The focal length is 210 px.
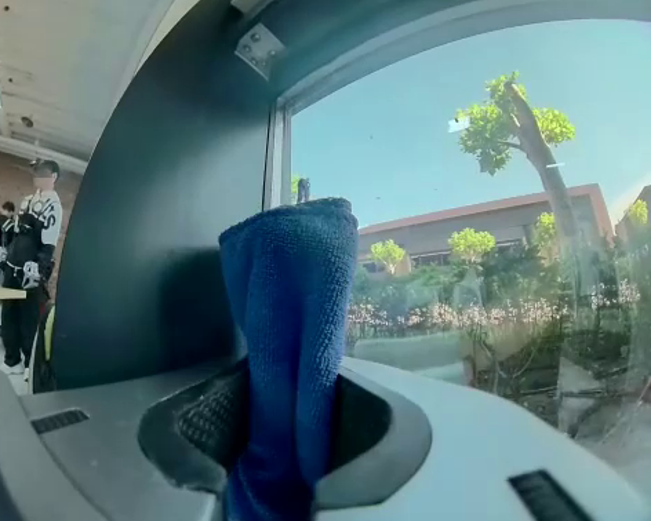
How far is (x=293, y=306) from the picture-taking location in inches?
3.07

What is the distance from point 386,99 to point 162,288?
21.4cm

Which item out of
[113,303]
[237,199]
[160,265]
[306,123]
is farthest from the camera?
[306,123]

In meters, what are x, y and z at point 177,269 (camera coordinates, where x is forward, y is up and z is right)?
(0.091, -0.005, -0.076)

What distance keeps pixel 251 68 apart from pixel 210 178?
0.140 m

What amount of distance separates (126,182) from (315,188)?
0.453 ft

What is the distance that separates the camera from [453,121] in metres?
0.129

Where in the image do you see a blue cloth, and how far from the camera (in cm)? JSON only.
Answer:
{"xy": [286, 348], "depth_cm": 7.5}

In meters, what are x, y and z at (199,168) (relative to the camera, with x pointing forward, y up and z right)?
(0.105, 0.057, -0.075)

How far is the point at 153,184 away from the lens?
0.268ft

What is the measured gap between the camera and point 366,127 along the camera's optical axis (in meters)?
0.159

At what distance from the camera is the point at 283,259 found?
0.081 m

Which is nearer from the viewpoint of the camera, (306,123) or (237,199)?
(237,199)

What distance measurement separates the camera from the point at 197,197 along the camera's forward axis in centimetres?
10.4

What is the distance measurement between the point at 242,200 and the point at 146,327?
0.098 m

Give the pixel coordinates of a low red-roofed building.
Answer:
(495, 221)

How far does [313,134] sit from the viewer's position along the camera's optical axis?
18.1 cm

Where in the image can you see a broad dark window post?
[157, 237]

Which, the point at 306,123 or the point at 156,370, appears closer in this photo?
the point at 156,370

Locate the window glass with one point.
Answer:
(564, 263)

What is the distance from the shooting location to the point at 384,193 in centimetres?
15.0
